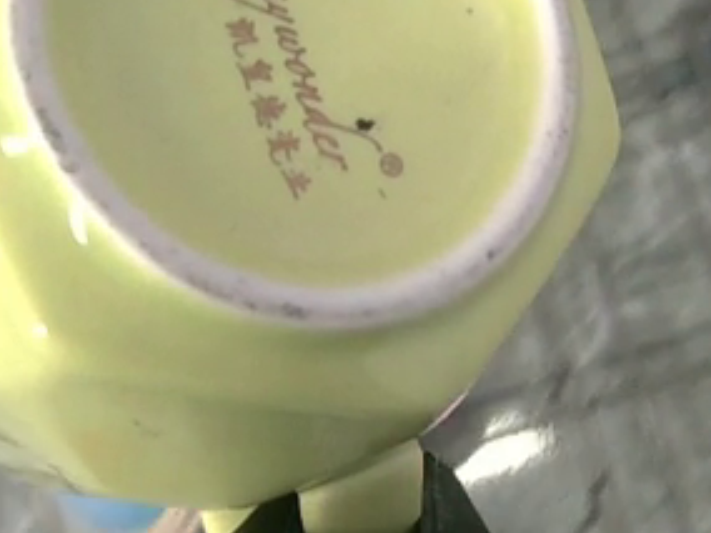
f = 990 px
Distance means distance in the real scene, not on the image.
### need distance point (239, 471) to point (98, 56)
It comes to 1.6 in.

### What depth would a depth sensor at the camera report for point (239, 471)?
Point (239, 471) sits about 3.9 in away.

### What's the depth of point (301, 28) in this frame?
Close to 3.8 in.

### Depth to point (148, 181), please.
I'd estimate 3.4 in.

